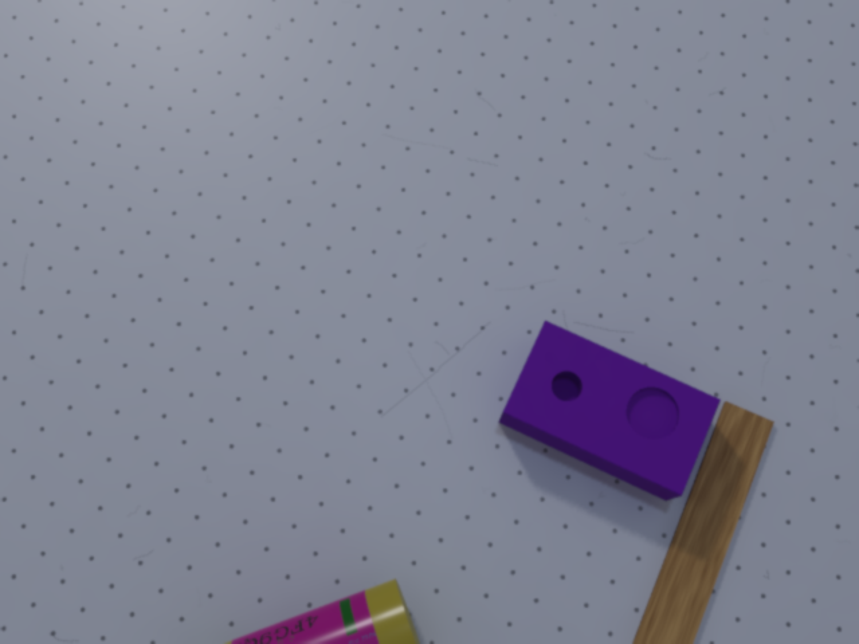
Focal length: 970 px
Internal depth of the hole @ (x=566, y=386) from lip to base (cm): 1.1 cm
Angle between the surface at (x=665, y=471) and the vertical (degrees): 90 degrees
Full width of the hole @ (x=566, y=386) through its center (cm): 1.5 cm
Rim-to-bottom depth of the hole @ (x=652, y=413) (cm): 0.4 cm
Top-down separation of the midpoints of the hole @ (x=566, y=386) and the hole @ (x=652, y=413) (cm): 4.3 cm
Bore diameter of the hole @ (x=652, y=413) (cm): 2.5 cm
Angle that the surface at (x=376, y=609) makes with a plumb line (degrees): 53 degrees
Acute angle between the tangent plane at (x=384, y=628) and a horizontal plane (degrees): 13 degrees
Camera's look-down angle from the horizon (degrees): 75 degrees
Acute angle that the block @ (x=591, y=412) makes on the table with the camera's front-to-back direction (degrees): 63 degrees
